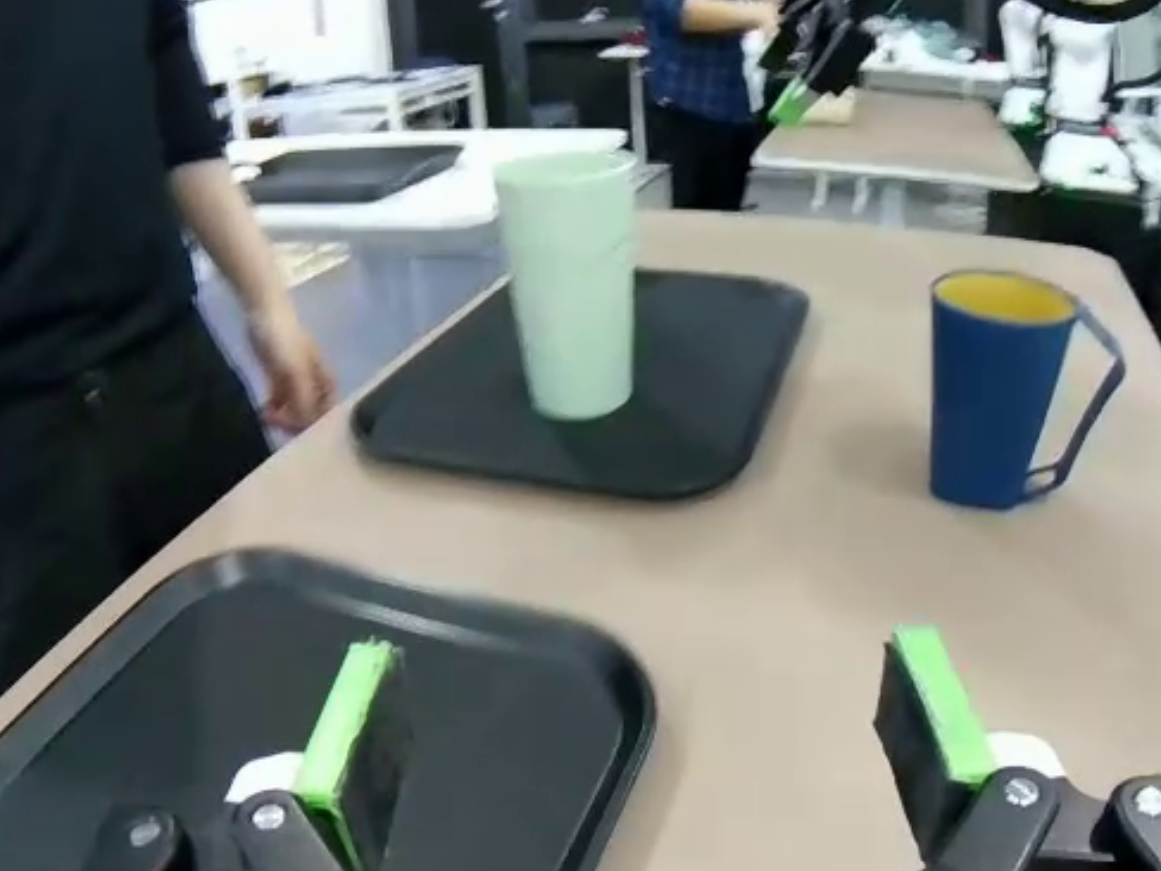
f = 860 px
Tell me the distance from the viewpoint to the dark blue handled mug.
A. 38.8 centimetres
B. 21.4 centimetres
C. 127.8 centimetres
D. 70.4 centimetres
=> A.
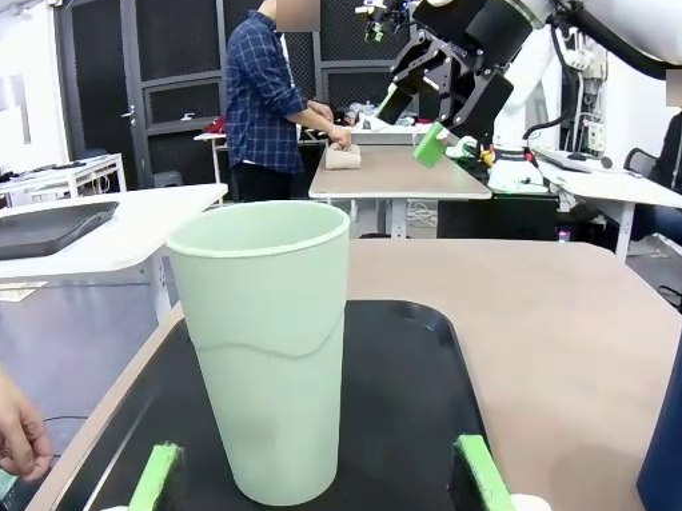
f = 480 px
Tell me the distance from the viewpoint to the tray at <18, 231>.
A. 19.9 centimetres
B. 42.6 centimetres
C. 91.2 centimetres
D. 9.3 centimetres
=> C.
